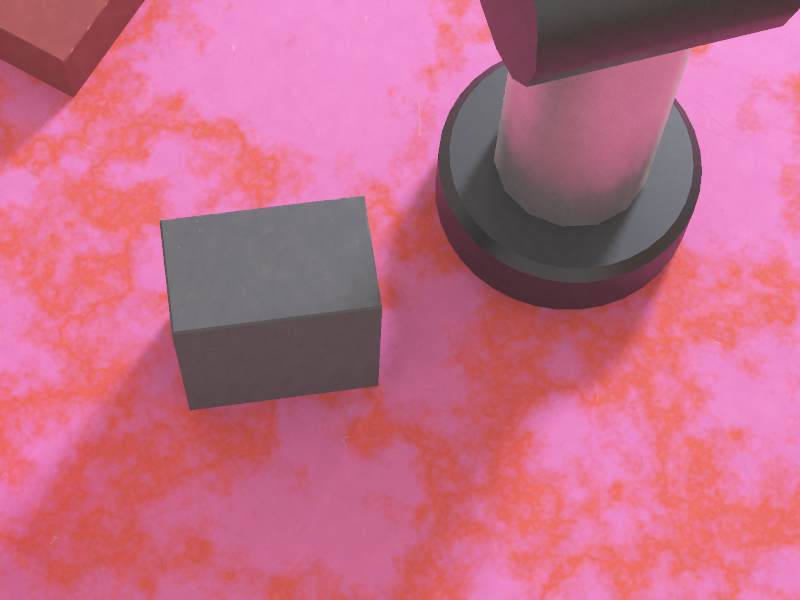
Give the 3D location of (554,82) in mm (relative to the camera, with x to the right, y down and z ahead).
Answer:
(50, -71, 599)

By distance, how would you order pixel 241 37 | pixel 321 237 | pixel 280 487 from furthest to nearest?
pixel 241 37
pixel 280 487
pixel 321 237

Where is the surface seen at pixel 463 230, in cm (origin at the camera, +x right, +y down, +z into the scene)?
(2.4, -2.6, 69.3)

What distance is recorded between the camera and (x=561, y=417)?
0.697m

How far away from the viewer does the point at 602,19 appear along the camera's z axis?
0.531 meters

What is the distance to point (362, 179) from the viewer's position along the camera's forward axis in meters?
0.733

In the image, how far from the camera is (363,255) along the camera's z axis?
63.3 centimetres

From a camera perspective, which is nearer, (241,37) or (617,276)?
(617,276)

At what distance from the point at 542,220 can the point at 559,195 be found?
24mm

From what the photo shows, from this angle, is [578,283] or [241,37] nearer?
[578,283]

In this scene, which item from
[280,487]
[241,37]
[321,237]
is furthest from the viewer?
[241,37]

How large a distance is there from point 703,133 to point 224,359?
0.227 meters

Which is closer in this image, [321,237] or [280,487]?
[321,237]

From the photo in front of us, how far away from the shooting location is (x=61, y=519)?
0.676m

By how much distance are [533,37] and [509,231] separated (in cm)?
16.1

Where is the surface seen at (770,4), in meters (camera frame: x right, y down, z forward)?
(0.110, -0.088, 0.547)

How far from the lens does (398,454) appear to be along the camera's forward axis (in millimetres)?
690

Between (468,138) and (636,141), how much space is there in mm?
88

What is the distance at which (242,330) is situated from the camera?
0.626 meters

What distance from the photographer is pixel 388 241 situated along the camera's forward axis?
723 mm

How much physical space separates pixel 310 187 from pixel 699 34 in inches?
8.75

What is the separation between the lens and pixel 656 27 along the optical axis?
1.775ft

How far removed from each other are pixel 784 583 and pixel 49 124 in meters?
0.338
